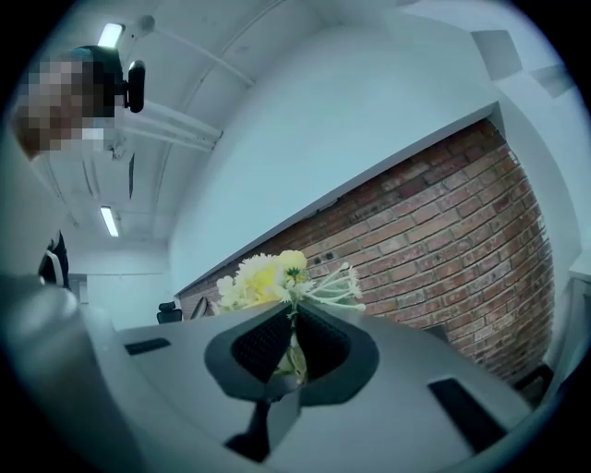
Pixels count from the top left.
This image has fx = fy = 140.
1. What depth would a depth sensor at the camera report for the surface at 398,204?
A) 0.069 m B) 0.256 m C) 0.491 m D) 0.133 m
C
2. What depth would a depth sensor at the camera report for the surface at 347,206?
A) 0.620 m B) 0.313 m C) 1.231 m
A
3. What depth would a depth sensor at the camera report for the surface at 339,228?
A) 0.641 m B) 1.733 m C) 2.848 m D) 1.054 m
A
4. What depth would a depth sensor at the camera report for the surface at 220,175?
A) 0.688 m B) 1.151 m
B
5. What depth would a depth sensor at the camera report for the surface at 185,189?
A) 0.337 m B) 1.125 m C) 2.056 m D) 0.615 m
C
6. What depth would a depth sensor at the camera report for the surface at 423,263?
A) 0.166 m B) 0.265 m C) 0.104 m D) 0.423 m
D
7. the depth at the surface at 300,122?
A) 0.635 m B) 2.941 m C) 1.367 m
A
